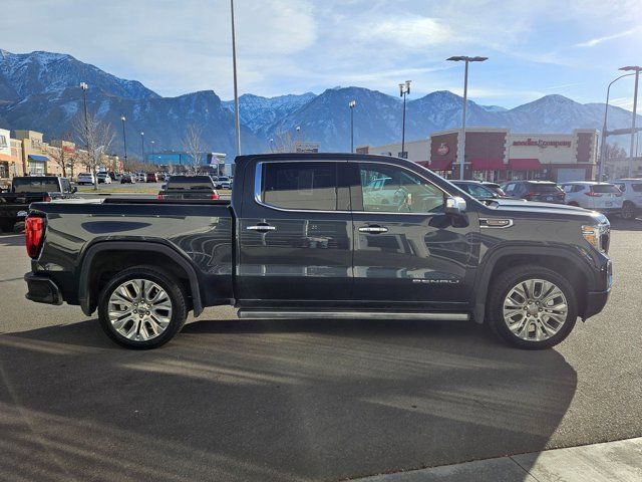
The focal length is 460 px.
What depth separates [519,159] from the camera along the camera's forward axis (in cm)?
4528

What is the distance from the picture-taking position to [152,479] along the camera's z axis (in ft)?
8.66

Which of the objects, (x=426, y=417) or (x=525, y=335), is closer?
(x=426, y=417)

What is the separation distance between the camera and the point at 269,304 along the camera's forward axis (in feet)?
15.2

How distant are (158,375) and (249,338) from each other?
1.14 m

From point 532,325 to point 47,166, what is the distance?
84.8 metres

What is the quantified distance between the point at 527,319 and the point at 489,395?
127cm

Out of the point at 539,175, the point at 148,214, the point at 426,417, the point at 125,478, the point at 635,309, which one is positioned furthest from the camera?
the point at 539,175

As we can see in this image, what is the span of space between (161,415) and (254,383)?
0.81 metres

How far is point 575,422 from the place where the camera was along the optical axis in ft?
10.8

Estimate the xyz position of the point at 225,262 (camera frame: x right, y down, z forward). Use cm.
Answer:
(-95, 21, 457)

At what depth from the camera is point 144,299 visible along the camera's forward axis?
4.58m

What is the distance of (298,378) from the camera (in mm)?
4000

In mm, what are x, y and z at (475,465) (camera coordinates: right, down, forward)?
(940, 1360, 2783)

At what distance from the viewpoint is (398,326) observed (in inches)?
213

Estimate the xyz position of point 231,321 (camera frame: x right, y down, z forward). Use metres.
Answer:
(-1.10, 0.99, 5.64)

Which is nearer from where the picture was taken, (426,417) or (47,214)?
(426,417)

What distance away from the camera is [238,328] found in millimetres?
5359

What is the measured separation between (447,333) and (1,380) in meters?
4.37

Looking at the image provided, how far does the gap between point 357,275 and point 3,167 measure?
64.0 m

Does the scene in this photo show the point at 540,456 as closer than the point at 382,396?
Yes

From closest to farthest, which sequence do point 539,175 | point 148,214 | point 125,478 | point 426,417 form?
point 125,478, point 426,417, point 148,214, point 539,175

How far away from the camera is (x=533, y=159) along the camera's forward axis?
45594 mm
